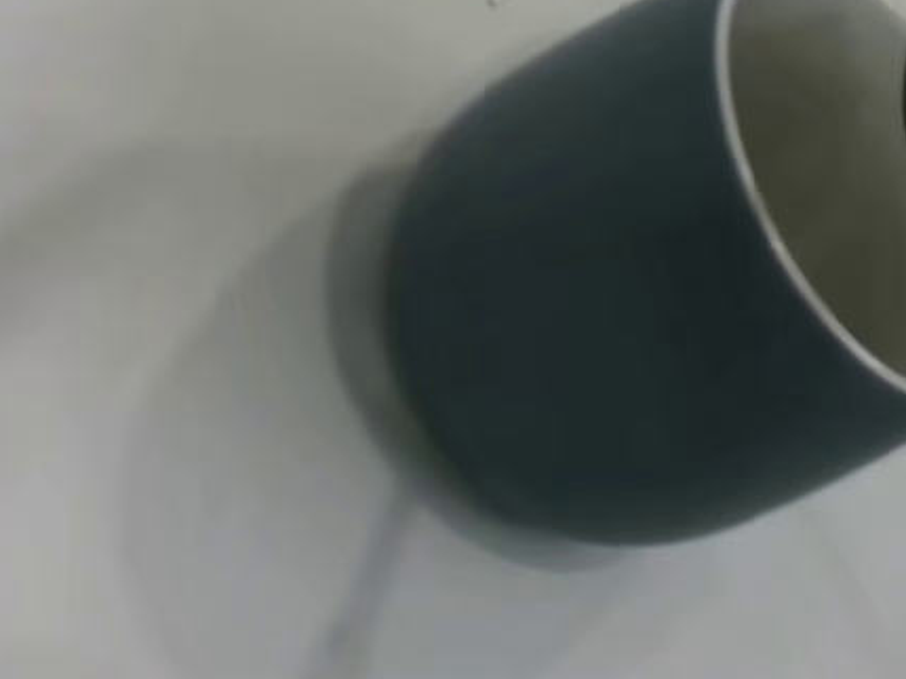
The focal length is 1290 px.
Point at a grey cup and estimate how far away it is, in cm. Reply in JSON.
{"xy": [601, 321], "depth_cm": 19.1}
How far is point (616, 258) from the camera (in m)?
0.19
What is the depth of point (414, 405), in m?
0.23
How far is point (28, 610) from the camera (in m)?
0.18
